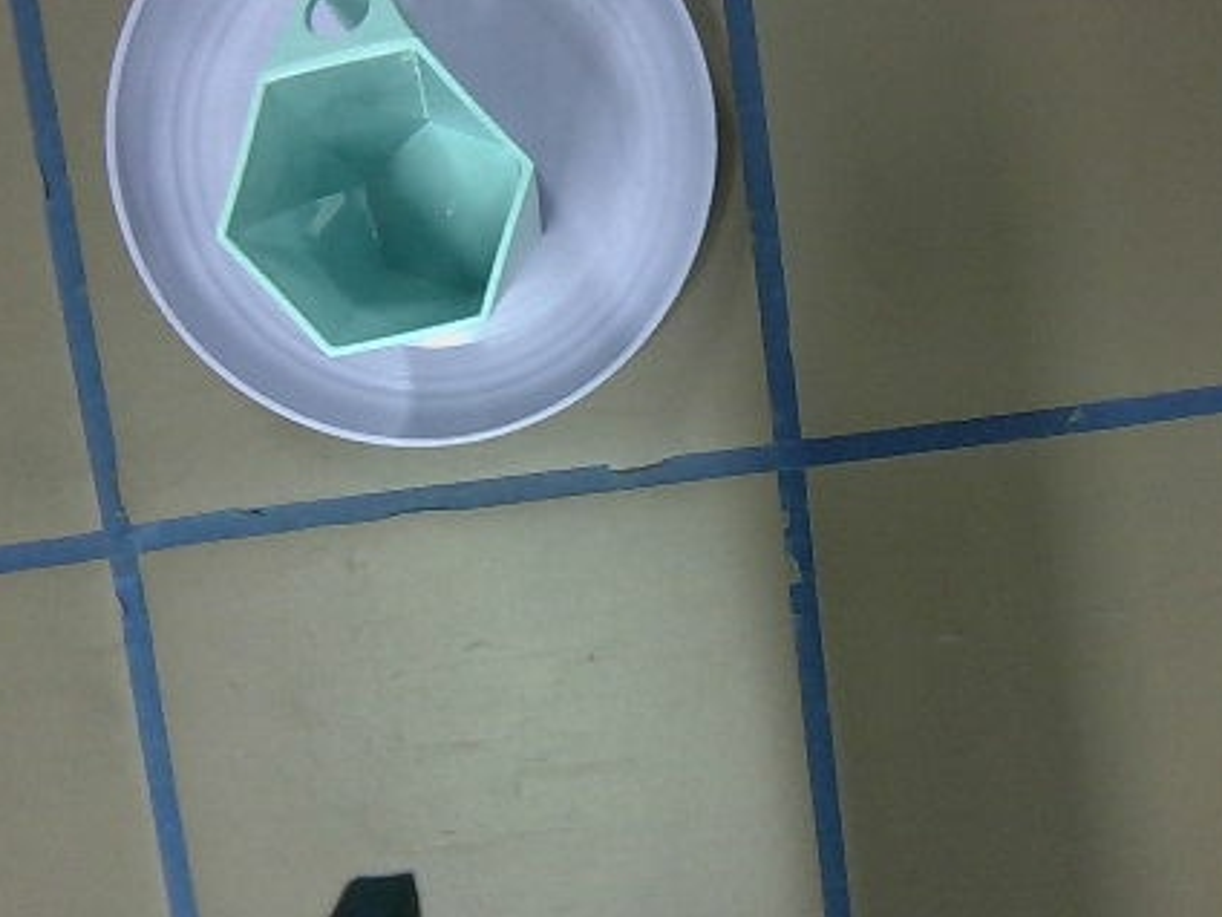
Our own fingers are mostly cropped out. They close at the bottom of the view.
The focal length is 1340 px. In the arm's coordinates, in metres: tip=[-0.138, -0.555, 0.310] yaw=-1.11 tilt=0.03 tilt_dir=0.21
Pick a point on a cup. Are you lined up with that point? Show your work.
Cup: at (378, 211)
Going straight down, the gripper lands at: (751, 506)
Offset right in the picture ~ -0.127 m
Offset up in the picture ~ 0.107 m
Picture right, in the arm's axes = (cos(yaw), sin(yaw)) = (cos(-1.11), sin(-1.11)) = (0.445, -0.896)
Picture up, in the arm's axes = (-sin(yaw), cos(yaw)) = (0.896, 0.445)
Move = offset right * picture right + offset up * picture up = -0.127 * (0.445, -0.896) + 0.107 * (0.896, 0.445) = (0.039, 0.161) m
New position = tip + move = (-0.138, -0.555) + (0.039, 0.161) = (-0.099, -0.394) m
Length of the move = sqrt(0.039**2 + 0.161**2) = 0.166 m
Lined up (within 0.02 m)? 0.166 >= 0.02, so no
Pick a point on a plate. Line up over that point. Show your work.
Plate: at (612, 41)
Going straight down, the gripper lands at: (751, 506)
Offset right in the picture ~ -0.045 m
Offset up in the picture ~ 0.162 m
Picture right, in the arm's axes = (cos(yaw), sin(yaw)) = (cos(-1.11), sin(-1.11)) = (0.445, -0.896)
Picture up, in the arm's axes = (-sin(yaw), cos(yaw)) = (0.896, 0.445)
Move = offset right * picture right + offset up * picture up = -0.045 * (0.445, -0.896) + 0.162 * (0.896, 0.445) = (0.125, 0.112) m
New position = tip + move = (-0.138, -0.555) + (0.125, 0.112) = (-0.013, -0.443) m
Length of the move = sqrt(0.125**2 + 0.112**2) = 0.168 m
Lined up before the move (within 0.02 m)? 0.168 >= 0.02, so no
